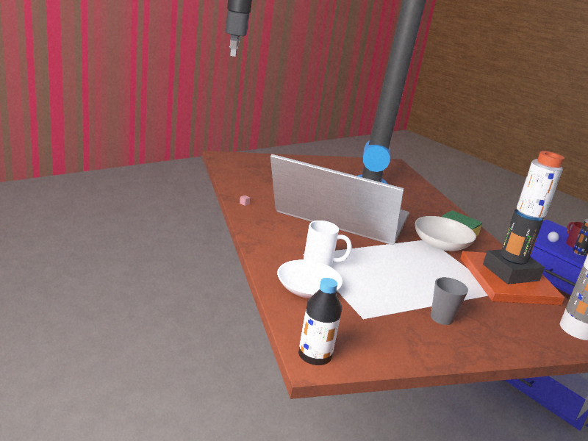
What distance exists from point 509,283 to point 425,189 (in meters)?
0.617

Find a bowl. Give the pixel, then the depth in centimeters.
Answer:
(444,233), 159.8 centimeters

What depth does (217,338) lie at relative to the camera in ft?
7.694

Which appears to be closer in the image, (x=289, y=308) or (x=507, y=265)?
(x=289, y=308)

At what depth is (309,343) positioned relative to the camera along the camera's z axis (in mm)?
1016

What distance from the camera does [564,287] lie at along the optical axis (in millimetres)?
2135

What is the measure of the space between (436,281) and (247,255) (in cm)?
43.4

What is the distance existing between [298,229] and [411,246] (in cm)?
30.1

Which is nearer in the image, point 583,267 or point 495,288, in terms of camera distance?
point 583,267

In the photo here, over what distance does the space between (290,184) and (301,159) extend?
21.84 inches

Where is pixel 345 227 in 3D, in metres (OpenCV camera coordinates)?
(0.136, 0.018, 1.527)

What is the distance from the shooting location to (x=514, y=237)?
134.5 centimetres

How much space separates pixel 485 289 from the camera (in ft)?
4.437

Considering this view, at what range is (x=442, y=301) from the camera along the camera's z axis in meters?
1.180

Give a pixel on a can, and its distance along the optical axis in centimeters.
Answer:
(520, 238), 133.7 centimeters

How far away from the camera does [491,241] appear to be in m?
1.617

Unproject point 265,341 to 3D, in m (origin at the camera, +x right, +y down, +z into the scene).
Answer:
(-0.116, 0.495, 2.372)

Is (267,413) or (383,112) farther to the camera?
(267,413)

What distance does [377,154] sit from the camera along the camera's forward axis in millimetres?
1740
